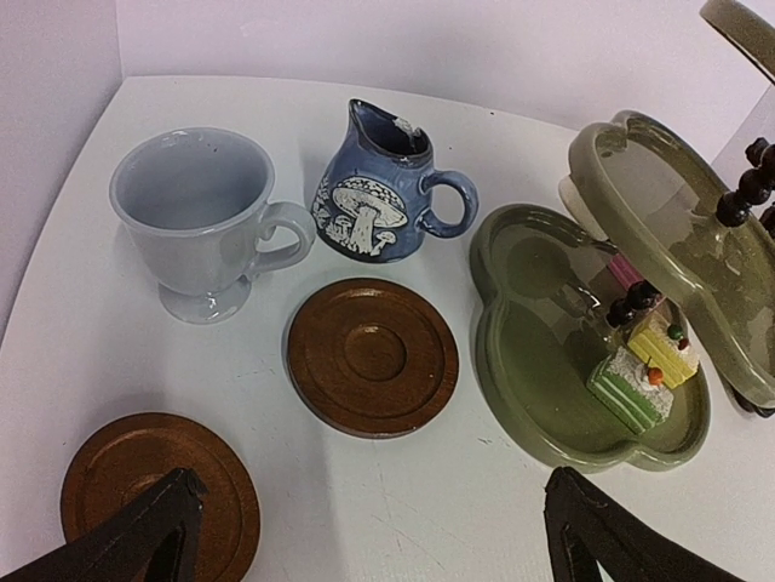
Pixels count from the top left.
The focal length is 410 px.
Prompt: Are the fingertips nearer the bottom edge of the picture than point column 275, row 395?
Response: Yes.

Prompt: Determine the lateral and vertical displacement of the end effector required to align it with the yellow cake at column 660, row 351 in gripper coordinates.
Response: 0.246 metres to the right / 0.091 metres down.

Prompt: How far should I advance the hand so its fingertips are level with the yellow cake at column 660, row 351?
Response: 0.182 metres.

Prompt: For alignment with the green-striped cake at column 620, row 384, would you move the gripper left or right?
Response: Right.

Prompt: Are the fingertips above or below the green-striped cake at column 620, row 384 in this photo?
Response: Below.

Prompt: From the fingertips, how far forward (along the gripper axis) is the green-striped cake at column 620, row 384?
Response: 0.142 metres.

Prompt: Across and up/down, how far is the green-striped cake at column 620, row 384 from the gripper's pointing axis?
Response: 0.178 metres to the right / 0.089 metres down.

